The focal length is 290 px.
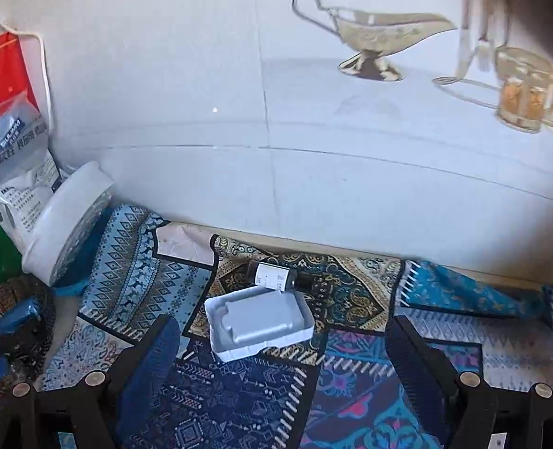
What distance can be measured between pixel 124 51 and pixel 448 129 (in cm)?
39.6

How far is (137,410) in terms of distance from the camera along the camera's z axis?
0.066 m

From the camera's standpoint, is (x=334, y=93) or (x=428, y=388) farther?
(x=334, y=93)

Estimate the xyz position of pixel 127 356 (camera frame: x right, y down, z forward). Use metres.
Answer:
(-0.049, 0.042, 0.077)

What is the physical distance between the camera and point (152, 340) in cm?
8.7

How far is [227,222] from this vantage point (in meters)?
0.414

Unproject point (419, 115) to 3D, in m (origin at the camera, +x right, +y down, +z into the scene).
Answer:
(0.140, -0.110, 0.247)

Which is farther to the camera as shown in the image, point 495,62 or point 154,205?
point 154,205

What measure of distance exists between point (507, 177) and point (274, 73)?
27.7 cm

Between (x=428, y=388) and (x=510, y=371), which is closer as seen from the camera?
(x=428, y=388)

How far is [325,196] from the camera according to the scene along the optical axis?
0.348m

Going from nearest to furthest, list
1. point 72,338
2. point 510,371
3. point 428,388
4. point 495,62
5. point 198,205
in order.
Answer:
point 428,388 → point 495,62 → point 510,371 → point 72,338 → point 198,205

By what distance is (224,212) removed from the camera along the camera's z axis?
41.3 centimetres

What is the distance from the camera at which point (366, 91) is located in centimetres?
25.2

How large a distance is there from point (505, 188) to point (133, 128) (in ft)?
1.609

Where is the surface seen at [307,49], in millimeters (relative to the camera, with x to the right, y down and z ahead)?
(29, -171, 243)

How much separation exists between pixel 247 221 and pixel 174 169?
13.2 cm

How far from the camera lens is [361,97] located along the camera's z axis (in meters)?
0.258

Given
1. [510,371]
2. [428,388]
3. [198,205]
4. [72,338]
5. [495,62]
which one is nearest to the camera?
[428,388]

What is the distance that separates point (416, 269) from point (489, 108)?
218 millimetres

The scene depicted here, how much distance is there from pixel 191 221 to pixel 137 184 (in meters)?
0.111

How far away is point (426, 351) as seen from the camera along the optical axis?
79mm

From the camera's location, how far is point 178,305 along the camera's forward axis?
1.092ft
